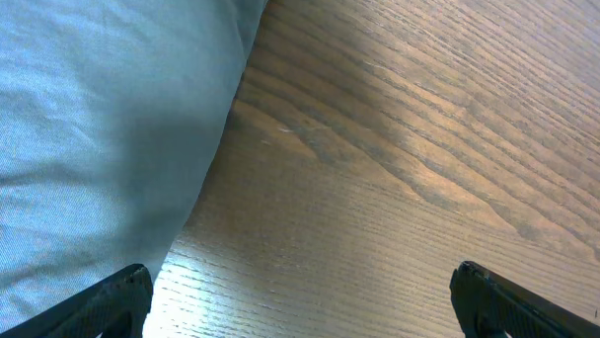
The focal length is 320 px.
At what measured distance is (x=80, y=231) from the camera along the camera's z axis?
13.4cm

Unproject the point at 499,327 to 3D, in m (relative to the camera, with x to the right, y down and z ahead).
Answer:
(0.047, 0.037, 0.074)

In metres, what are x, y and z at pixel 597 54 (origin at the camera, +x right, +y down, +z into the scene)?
(0.249, -0.095, 0.263)

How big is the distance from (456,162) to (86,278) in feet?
0.723

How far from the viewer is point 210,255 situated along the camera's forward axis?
17.2 cm

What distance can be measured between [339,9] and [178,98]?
0.114 meters

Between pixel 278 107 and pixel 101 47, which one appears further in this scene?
pixel 278 107

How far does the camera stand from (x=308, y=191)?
0.617ft

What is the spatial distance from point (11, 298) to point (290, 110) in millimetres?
148

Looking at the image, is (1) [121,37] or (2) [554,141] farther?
(2) [554,141]

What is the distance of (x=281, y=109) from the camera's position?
0.185 metres

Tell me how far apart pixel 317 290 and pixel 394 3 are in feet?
0.617

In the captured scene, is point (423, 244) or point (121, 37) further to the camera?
point (423, 244)

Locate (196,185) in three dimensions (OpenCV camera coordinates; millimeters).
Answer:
(-51, 8, 160)

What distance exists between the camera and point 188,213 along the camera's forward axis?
0.162 meters

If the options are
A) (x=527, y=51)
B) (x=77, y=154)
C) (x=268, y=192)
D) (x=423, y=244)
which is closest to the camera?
(x=77, y=154)

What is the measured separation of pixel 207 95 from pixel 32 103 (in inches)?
2.80

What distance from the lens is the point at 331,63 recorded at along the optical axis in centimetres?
19.4

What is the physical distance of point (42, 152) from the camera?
0.434 feet

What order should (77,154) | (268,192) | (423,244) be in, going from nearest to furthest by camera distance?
(77,154), (268,192), (423,244)

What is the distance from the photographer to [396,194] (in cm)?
20.5

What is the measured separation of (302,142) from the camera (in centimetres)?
18.8
